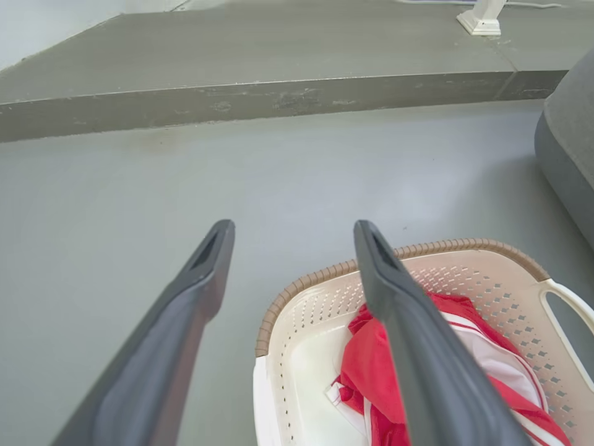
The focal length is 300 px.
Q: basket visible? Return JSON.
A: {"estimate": true}
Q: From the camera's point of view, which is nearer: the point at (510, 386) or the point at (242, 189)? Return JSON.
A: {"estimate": "point at (510, 386)"}
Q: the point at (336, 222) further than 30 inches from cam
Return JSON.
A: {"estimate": false}
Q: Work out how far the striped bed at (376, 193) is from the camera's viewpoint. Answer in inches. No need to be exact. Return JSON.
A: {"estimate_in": null}
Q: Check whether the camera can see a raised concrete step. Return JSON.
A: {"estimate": true}
